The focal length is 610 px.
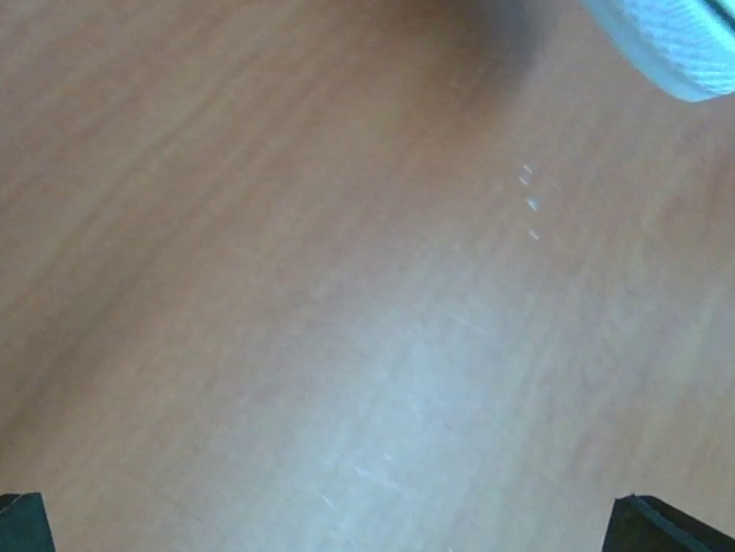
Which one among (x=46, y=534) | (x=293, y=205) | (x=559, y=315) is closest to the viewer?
(x=46, y=534)

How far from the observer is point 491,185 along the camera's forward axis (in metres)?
0.242

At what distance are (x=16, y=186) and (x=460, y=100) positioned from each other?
15.9cm

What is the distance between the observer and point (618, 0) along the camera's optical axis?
188 millimetres

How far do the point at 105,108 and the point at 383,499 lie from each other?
14.6 cm

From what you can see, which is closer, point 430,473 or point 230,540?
point 230,540

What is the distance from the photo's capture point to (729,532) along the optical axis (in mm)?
290

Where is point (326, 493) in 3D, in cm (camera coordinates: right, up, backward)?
(-1.3, -6.8, -18.7)

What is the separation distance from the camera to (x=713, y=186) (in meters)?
0.322

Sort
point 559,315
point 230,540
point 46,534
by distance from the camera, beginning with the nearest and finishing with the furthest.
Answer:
point 46,534, point 230,540, point 559,315

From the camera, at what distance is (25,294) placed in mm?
151

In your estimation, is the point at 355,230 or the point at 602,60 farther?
the point at 602,60

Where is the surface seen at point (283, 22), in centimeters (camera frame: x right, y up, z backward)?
(-2.8, 8.3, -20.4)

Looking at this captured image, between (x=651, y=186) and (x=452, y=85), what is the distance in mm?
118

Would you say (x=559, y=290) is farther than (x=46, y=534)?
Yes

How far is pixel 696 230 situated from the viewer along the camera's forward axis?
309 millimetres

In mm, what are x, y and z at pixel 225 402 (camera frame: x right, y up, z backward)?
(-41, -37, -175)

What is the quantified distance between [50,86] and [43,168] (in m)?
0.023

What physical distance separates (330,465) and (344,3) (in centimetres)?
15.7

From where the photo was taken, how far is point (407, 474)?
0.666ft

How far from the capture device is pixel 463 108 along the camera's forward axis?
0.240 meters

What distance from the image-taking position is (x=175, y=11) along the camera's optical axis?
0.185m

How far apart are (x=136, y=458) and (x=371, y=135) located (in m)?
0.130
